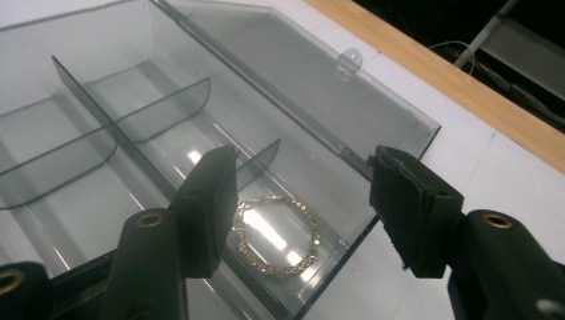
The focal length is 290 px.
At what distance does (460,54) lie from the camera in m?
1.350

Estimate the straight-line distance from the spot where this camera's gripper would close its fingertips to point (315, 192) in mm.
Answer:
59

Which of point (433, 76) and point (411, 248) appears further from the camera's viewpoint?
point (433, 76)

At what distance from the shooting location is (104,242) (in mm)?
132

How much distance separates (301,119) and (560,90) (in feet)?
5.151

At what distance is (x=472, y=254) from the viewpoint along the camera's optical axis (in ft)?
0.199

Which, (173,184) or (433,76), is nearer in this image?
(173,184)

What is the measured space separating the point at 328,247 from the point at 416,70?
9.43 inches

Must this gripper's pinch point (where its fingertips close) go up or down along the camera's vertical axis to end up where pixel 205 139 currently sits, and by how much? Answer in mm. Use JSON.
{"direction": "up", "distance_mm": 19}

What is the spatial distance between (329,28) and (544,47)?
4.450 feet

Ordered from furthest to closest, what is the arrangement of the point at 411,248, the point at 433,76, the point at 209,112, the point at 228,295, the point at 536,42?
1. the point at 536,42
2. the point at 433,76
3. the point at 209,112
4. the point at 228,295
5. the point at 411,248

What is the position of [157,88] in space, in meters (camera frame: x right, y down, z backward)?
(-0.082, -0.047, -0.191)

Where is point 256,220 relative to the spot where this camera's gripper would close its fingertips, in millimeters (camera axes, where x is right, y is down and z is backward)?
(-22, 25, -39)

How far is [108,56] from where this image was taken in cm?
18.0

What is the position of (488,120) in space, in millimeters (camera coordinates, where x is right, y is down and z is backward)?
(201, -38, -279)

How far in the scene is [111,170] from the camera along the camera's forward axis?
0.151m

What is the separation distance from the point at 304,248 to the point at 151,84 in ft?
0.471

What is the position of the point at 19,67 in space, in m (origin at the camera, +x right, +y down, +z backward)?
(-0.135, -0.048, -0.148)

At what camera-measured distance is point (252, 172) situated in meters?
0.154

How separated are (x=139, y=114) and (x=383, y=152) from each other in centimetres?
12.1

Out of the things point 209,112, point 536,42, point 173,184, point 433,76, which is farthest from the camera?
point 536,42

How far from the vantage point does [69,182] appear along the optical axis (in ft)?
0.472

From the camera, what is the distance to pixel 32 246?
12.5cm

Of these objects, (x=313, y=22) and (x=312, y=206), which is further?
(x=313, y=22)

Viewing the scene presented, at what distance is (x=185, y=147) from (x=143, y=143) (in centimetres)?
2.3

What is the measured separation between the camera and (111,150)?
15.3cm

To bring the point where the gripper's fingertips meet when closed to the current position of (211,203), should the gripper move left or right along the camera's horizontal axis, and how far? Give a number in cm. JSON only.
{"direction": "left", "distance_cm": 2.6}
